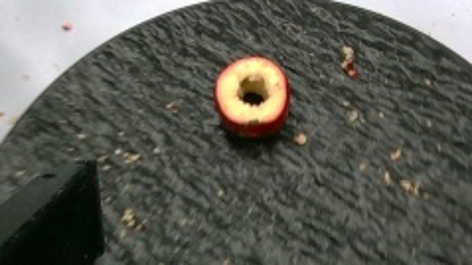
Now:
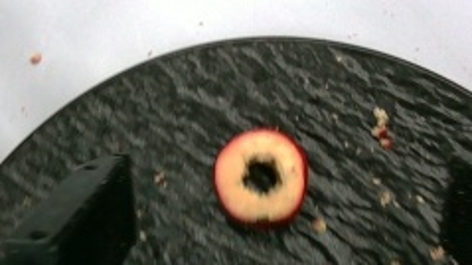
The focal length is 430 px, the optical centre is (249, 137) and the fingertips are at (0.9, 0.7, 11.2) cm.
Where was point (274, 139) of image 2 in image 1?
[263, 63]
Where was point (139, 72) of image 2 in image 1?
[153, 24]
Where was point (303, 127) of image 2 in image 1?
[286, 64]
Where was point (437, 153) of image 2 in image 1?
[393, 79]
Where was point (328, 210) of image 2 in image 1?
[307, 127]
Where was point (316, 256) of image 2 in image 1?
[299, 163]
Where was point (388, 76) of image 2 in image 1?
[352, 21]
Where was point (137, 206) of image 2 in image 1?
[150, 129]
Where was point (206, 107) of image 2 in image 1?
[209, 51]
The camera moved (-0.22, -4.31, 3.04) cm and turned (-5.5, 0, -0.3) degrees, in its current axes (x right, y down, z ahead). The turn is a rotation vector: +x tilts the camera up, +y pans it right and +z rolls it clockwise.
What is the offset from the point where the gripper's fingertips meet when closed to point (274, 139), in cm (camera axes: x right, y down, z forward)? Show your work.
Same point in image 1: (263, 63)
Lens distortion: small
Corrected for the turn = (263, 63) rotated by (5.5, 0, 0.3) degrees = (264, 20)
Disparity in y = 20 - 139 = -119 px
Pixels from centre = 20 - 137 = -117 px
Depth = (focal length * move down - pixels from centre * move ahead) / disparity = (430 * (-4.31) - (-117) * 3.04) / (-119) = (-1853.3 - (-355.68)) / (-119) = -1497.62 / (-119) = 12.6 cm
Right of the camera = (x - centre x) * depth / focal length = (274 - 249) * 12.6 / 430 = 0.7 cm
Down from the camera = (y - centre y) * depth / focal length = (139 - 137) * 12.6 / 430 = 0.1 cm
Offset = (right, down, depth) - fingertips = (0.7, 0.1, 12.6) - (0.9, 0.7, 11.2) = (-0.2, -0.6, 1.4) cm
Would the fingertips close on that exact spot? maybe
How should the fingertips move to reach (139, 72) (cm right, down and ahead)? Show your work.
Same point in image 1: (153, 24)
Lens distortion: small
Corrected for the turn = (153, 24) rotated by (5.5, 0, 0.3) degrees = (151, -22)
Disparity in y = -22 - 72 = -94 px
Pixels from centre = -22 - 137 = -159 px
Depth = (focal length * move down - pixels from centre * move ahead) / disparity = (430 * (-4.31) - (-159) * 3.04) / (-94) = (-1853.3 - (-483.36)) / (-94) = -1369.94 / (-94) = 14.6 cm
Right of the camera = (x - centre x) * depth / focal length = (139 - 249) * 14.6 / 430 = -3.7 cm
Down from the camera = (y - centre y) * depth / focal length = (72 - 137) * 14.6 / 430 = -2.2 cm
Offset = (right, down, depth) - fingertips = (-3.7, -2.2, 14.6) - (0.9, 0.7, 11.2) = (-4.6, -2.9, 3.4) cm
Would the fingertips close on that exact spot? no
